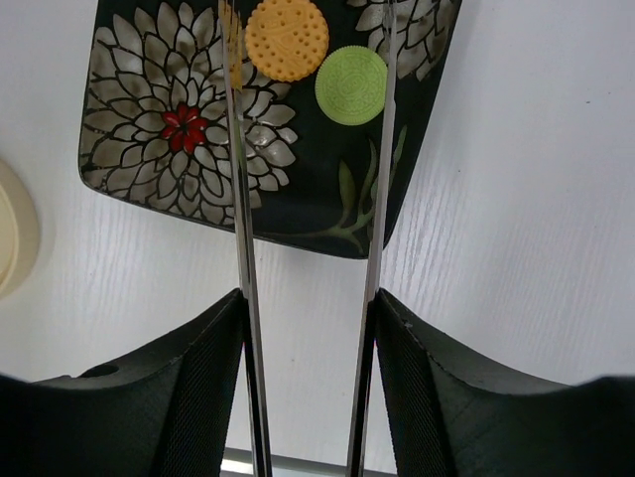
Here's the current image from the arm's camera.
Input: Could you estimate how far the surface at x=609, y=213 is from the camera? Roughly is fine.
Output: I'd say 10 in.
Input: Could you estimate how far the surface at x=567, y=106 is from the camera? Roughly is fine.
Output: I'd say 10 in.
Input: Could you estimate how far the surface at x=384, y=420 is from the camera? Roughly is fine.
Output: I'd say 11 in.
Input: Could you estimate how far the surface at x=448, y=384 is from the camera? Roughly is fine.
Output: I'd say 3 in.
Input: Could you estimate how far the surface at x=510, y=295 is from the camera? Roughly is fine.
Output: I'd say 10 in.
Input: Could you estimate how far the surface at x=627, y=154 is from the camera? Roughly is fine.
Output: I'd say 10 in.
